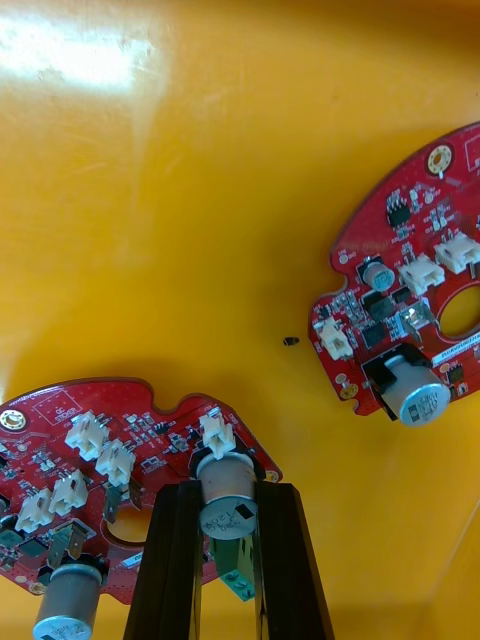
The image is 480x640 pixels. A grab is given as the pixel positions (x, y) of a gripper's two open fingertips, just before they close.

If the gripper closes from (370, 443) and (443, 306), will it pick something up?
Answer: Yes

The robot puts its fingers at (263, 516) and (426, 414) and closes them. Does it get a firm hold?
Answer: No

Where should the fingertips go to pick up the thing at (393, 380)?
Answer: [[345, 423], [458, 332]]

